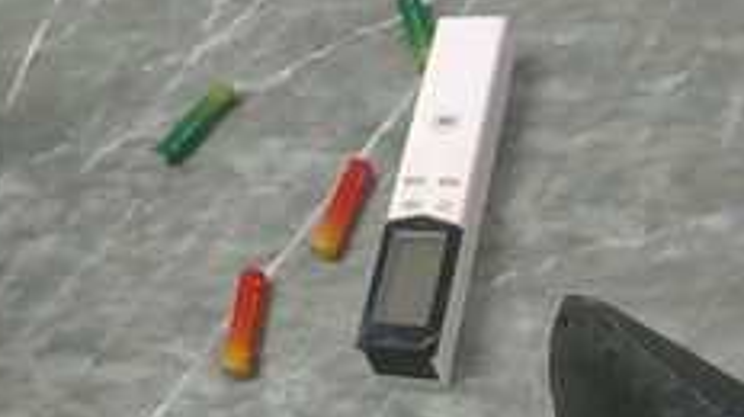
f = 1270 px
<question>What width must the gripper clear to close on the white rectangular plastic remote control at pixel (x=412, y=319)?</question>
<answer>0.032m</answer>
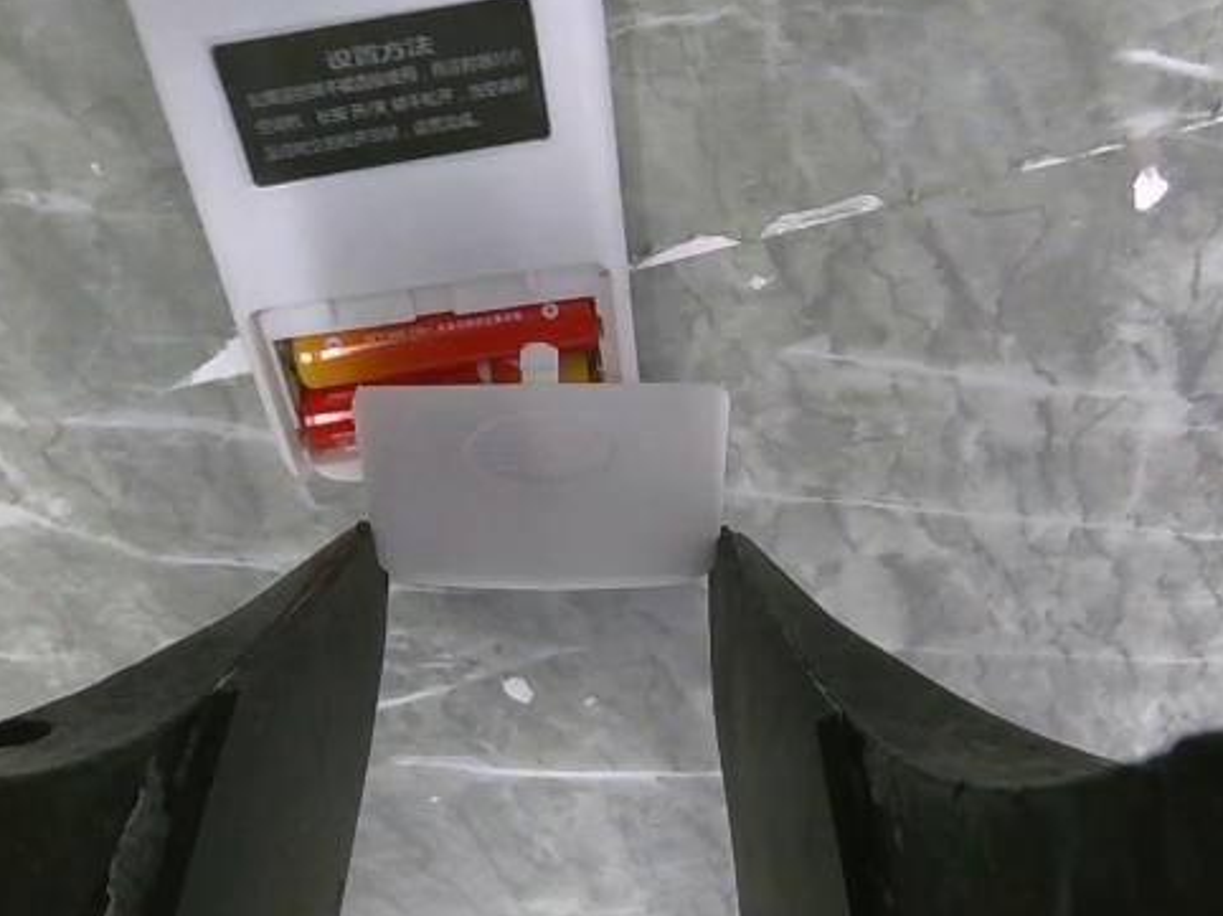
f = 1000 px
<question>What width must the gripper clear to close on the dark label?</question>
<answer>0.016m</answer>
